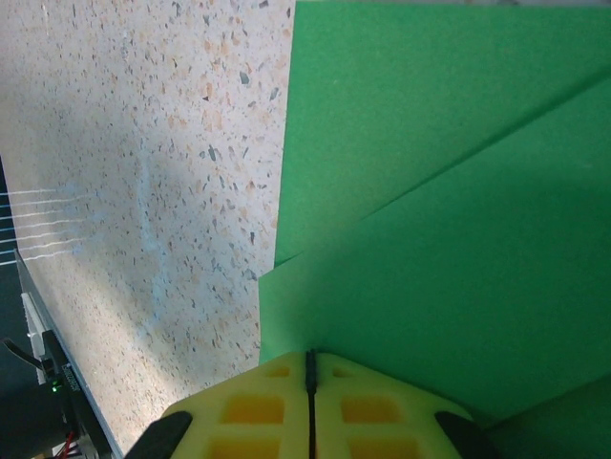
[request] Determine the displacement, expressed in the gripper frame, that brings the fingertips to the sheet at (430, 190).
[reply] 19 mm right / 51 mm up / 8 mm back
